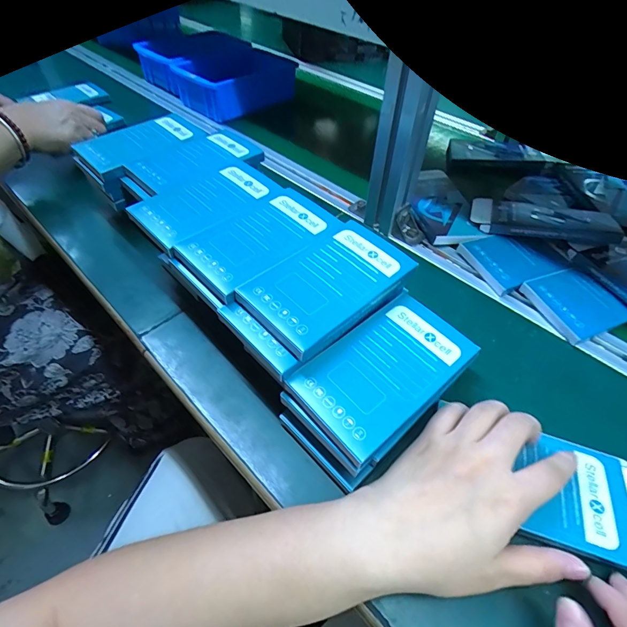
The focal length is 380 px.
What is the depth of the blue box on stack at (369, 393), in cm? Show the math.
Endpoints: (320, 429), (446, 321)
Actual size ~ 12.6 cm
Apparent size = sqrt((446 - 320)**2 + (429 - 321)**2) = 166 px
Distance from the camera = focal length * actual size / apparent size = 380 * 12.6 / 166 = 28.8 cm
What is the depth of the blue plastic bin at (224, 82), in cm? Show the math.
Endpoints: (137, 42), (282, 102)
Actual size ~ 31.2 cm
Apparent size = sqrt((282 - 137)**2 + (102 - 42)**2) = 157 px
Distance from the camera = focal length * actual size / apparent size = 380 * 31.2 / 157 = 75.5 cm
